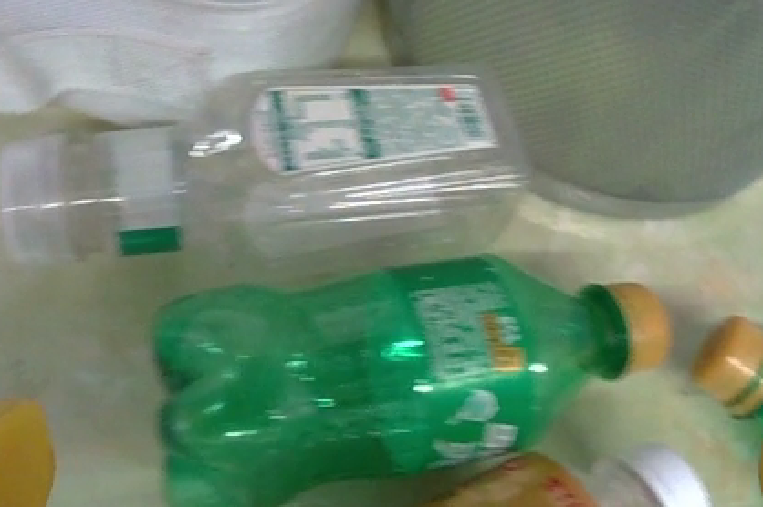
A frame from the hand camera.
Q: Suppose you tipped the photo onto its side so its top edge faced right. Which of the green plastic bottle at (435, 363) or the white-capped bottle at (345, 170) would sit nearer the left edge?
a) the white-capped bottle
b) the green plastic bottle
A: b
Q: If a level laser beam moves upward across the image from its bottom, which of the white-capped bottle at (345, 170) or the green plastic bottle at (435, 363) does it cross first?
a) the white-capped bottle
b) the green plastic bottle
A: b
